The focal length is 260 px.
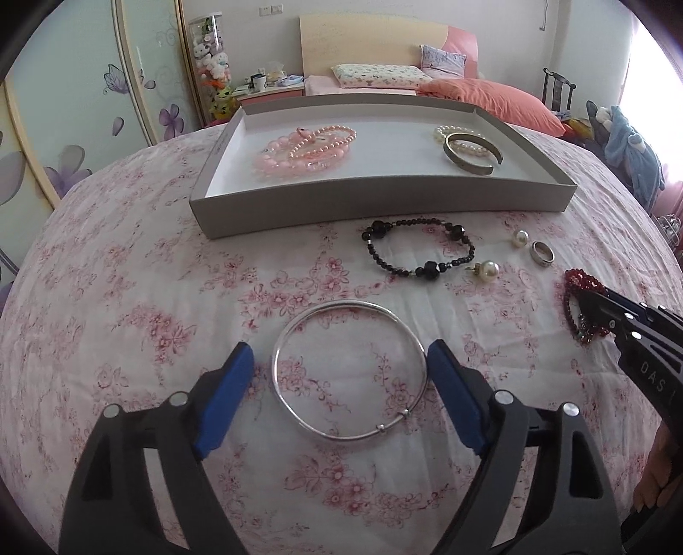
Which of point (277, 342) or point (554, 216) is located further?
point (554, 216)

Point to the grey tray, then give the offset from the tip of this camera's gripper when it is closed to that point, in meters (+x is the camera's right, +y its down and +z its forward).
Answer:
(376, 201), offset (0.022, -0.083, 0.027)

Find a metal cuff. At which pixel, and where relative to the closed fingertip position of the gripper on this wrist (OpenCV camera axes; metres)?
(470,156), offset (0.137, -0.164, 0.101)

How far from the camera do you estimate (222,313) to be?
5.16 inches

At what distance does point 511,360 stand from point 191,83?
2.320 meters

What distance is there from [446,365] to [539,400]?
0.070 meters

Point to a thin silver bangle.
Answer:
(350, 372)

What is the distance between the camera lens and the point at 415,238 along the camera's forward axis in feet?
0.527

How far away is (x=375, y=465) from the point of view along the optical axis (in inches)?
3.45

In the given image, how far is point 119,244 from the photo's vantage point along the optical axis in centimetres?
16.8

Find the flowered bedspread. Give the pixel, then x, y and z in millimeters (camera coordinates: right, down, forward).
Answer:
[128, 299], at (-144, 14, 135)

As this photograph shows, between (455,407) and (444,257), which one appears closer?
(455,407)

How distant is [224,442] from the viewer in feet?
0.301

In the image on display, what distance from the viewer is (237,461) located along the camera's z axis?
0.087 m

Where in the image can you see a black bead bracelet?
(421, 250)

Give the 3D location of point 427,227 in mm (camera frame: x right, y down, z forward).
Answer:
(58, -34, 167)

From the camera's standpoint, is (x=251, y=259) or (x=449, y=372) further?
(x=251, y=259)

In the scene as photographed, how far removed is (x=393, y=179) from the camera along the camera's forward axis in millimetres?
145

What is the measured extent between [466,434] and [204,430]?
0.269 feet

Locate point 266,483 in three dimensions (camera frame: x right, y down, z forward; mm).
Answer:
(-31, 86, 82)

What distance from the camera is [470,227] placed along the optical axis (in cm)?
16.8

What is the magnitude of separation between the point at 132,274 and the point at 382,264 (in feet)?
0.579
